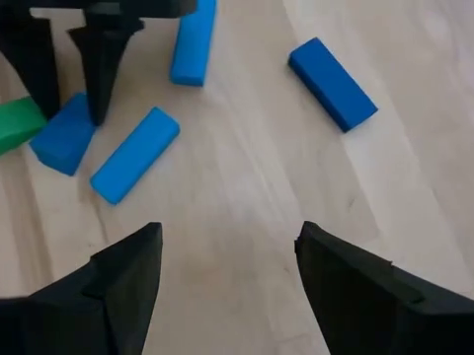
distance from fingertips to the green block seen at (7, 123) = 216 mm
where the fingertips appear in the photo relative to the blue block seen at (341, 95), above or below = Below
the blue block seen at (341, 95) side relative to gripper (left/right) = Right
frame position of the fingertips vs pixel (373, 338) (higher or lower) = Higher
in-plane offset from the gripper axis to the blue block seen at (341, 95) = 89 mm to the right / 32 mm up
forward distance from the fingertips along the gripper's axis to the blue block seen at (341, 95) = 140 mm
